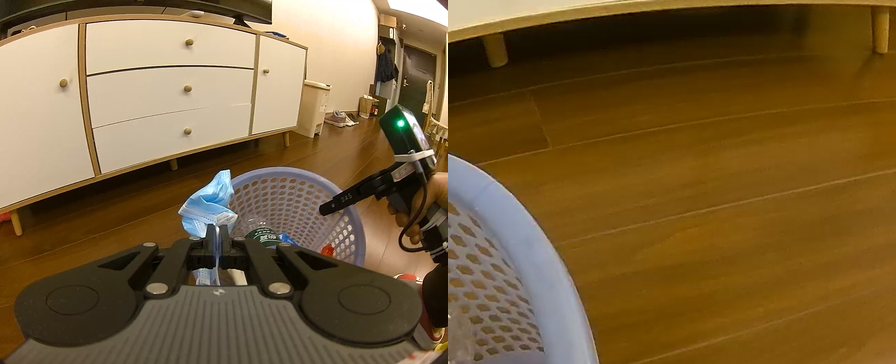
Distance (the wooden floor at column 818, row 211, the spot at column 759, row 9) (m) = 0.516
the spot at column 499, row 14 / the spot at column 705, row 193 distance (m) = 0.300
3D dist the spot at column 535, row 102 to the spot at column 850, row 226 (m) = 0.409
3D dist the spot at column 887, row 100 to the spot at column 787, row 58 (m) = 0.169
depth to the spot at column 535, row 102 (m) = 0.645
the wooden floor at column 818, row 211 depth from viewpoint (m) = 0.543
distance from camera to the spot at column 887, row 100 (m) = 0.749
